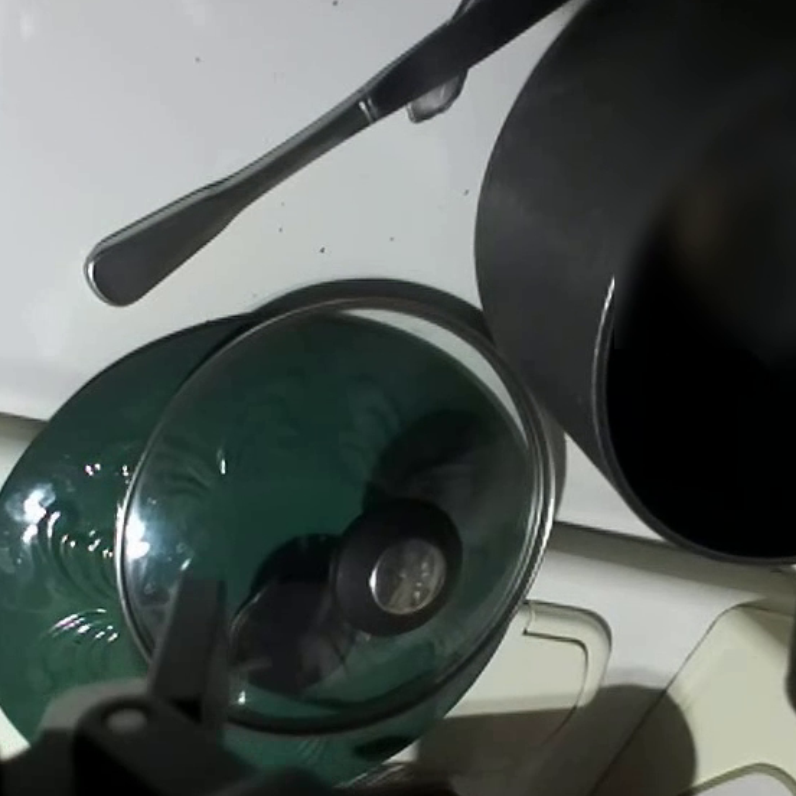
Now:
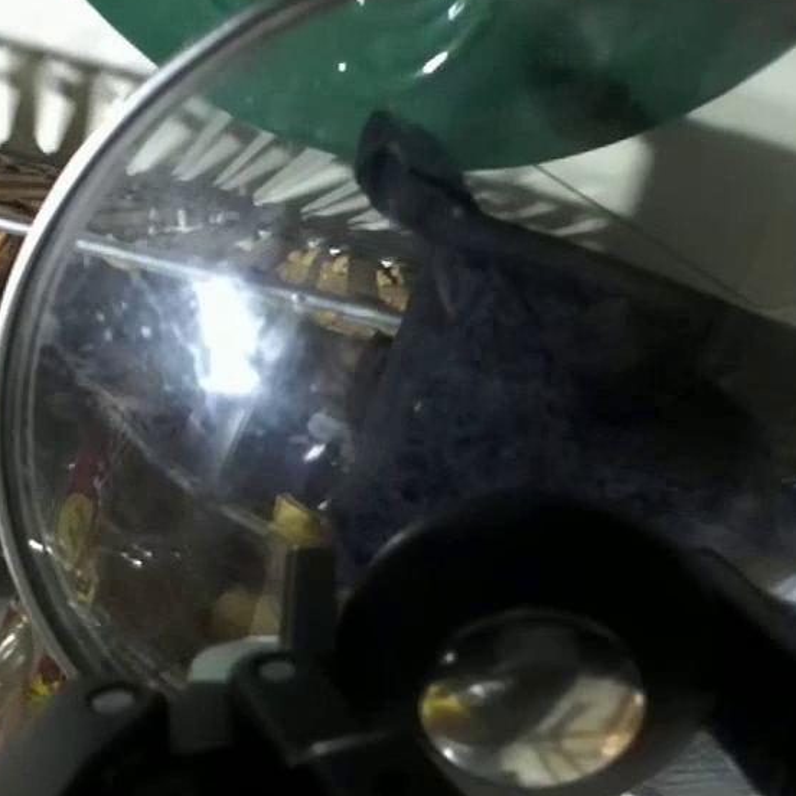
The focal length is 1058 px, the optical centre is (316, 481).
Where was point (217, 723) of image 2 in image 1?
on the gripper
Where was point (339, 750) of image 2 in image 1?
on the gripper
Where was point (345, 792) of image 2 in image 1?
on the gripper
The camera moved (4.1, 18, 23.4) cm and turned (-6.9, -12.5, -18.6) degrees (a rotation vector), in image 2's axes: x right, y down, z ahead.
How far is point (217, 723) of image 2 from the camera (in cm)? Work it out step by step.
Match in image 1: it moves with the camera, so can't triangulate
Depth ≈ 12.2 cm
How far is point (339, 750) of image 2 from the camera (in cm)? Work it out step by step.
Match in image 1: it moves with the camera, so can't triangulate
Depth ≈ 10.0 cm
